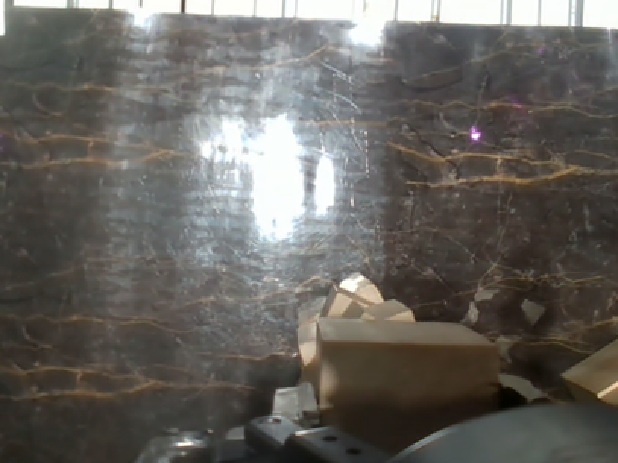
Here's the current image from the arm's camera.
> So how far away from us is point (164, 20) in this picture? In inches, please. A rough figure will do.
The camera is 17 inches from point (164, 20).
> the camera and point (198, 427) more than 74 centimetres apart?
no
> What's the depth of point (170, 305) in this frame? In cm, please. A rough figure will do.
Approximately 43 centimetres.
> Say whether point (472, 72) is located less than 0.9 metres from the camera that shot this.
yes
